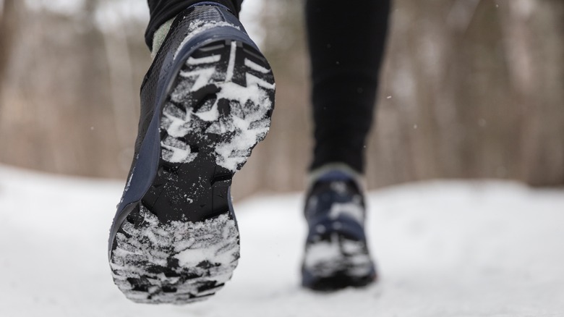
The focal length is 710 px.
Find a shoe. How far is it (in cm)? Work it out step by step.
Position in the image: (190, 159)
Opposite edges: (157, 302), (223, 7)
Span in pixels = sqrt((223 - 157)**2 + (302 - 7)**2) = 302 px
True span ~ 26.0 cm
Depth = focal length * true span / span in pixels = 710 * 26.0 / 302 = 61.1 cm
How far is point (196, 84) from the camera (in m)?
0.57
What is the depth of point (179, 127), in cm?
58.2
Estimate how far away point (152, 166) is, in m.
0.60
